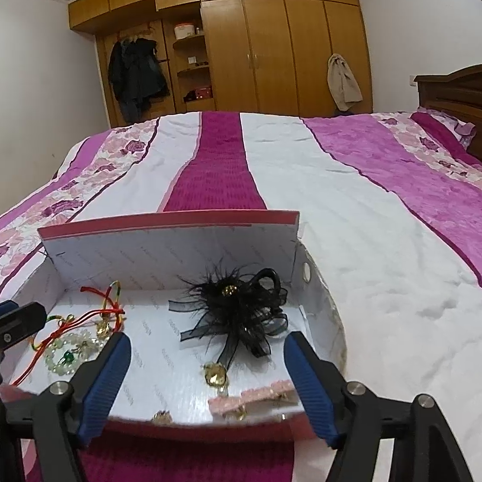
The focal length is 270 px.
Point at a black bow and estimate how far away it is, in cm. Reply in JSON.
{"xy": [239, 308], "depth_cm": 19.3}
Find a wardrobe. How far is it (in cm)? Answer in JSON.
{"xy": [271, 45], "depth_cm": 172.4}
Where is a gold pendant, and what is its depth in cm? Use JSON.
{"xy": [216, 376], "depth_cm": 17.8}
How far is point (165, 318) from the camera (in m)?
0.238
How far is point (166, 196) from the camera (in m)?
0.505
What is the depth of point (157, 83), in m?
2.385
